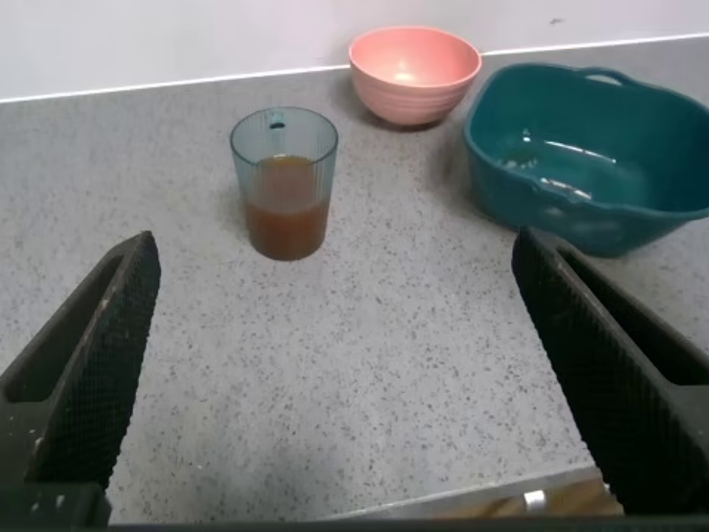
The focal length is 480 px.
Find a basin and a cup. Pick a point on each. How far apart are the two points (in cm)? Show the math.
Basin: at (598, 152), depth ≈ 51.2 cm
Cup: at (284, 181), depth ≈ 35.8 cm
Difference across the image ≈ 34.1 cm
Depth difference = 51.2 - 35.8 = 15.4 cm
Straight-line distance = √(difference across the image² + depth difference²) = √(34.1² + 15.4²) = 37.4 cm
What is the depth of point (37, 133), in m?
0.57
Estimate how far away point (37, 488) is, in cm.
6.1
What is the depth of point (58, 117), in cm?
59.9
